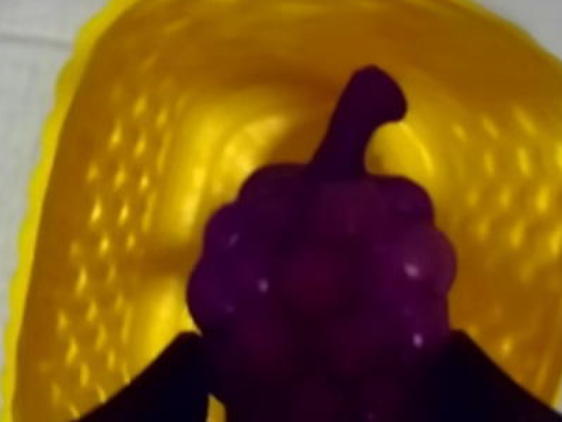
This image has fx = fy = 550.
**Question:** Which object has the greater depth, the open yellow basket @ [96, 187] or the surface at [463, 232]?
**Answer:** The surface at [463, 232].

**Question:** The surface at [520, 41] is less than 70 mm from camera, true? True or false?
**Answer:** False.

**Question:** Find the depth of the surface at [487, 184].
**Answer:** 222 mm.

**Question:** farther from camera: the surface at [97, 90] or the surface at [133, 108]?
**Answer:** The surface at [133, 108].

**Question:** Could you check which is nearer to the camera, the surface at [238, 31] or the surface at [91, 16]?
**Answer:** The surface at [238, 31].

